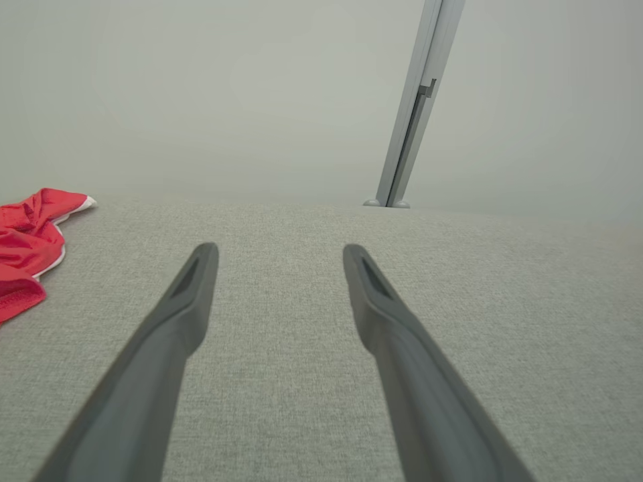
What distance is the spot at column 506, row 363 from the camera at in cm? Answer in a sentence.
The camera is separated from the spot at column 506, row 363 by 23.9 cm.
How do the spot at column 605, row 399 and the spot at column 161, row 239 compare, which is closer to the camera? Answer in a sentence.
When the spot at column 605, row 399 and the spot at column 161, row 239 are compared by distance to the camera, the closer is the spot at column 605, row 399.
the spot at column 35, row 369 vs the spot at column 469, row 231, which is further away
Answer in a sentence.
Of the two, the spot at column 35, row 369 and the spot at column 469, row 231, the farther is the spot at column 469, row 231.
